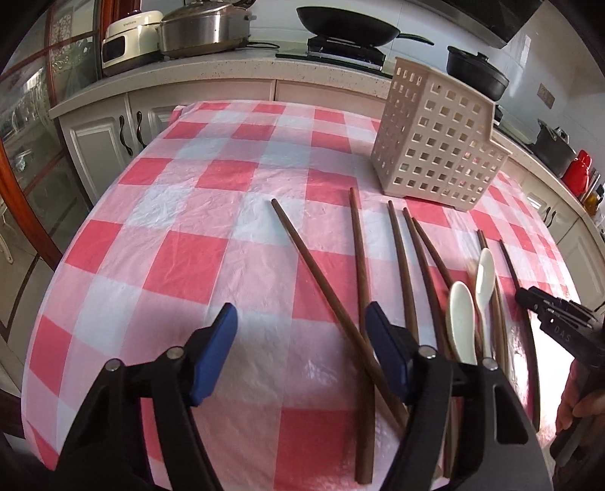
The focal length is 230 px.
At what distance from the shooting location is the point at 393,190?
0.24 metres

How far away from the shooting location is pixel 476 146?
6.94 inches

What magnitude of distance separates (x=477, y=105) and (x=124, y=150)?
0.77 meters

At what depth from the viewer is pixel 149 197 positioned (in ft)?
0.66

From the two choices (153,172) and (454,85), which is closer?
(454,85)

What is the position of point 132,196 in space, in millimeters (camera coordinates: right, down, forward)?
(-181, -56, 198)

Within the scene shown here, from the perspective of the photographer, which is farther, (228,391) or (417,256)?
(417,256)

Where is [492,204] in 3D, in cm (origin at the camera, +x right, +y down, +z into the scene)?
(32.1, -7.4, 29.2)

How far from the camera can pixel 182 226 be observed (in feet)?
0.60

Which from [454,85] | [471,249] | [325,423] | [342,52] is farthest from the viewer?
[342,52]

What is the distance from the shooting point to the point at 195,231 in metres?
0.18

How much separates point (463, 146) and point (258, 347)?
25.8 centimetres

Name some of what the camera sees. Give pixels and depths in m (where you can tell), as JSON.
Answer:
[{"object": "bench", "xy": [181, 264], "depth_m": 0.160}, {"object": "kitchen cabinets", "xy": [106, 132]}]

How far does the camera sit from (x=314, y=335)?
14.1cm

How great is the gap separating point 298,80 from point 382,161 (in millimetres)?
261

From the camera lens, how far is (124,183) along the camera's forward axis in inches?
8.27

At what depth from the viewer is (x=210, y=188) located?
215 millimetres

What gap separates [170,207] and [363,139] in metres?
0.30
